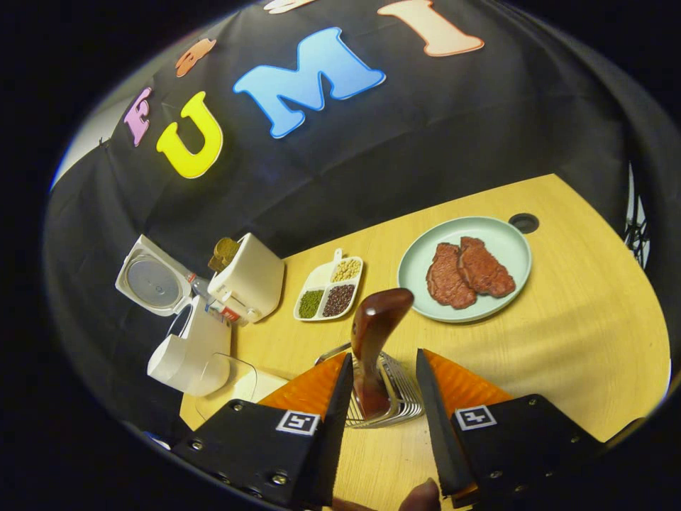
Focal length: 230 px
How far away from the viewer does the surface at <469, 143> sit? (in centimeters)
It's 40.1 cm away.
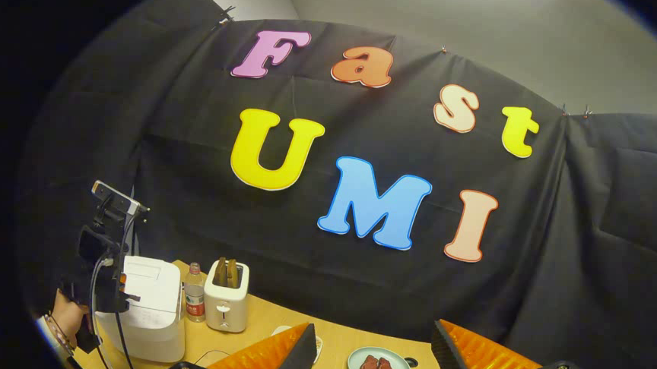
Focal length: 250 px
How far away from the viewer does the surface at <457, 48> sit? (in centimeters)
It's 86.6 cm away.
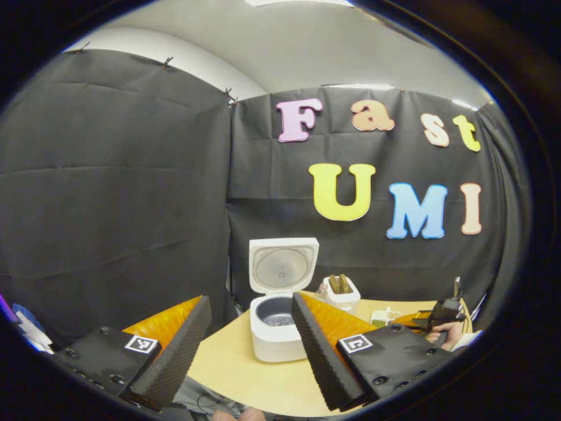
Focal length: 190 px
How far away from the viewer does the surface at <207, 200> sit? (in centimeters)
It's 105.9 cm away.
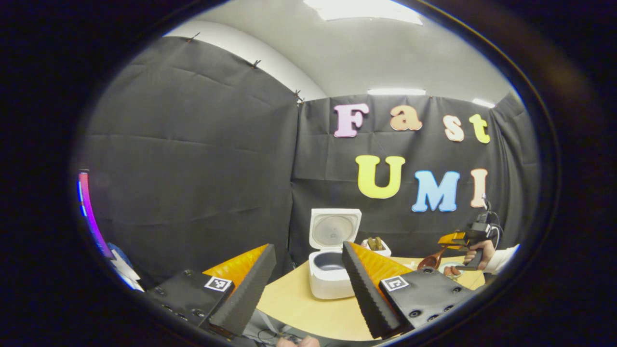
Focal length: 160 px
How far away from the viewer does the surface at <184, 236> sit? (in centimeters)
It's 55.0 cm away.
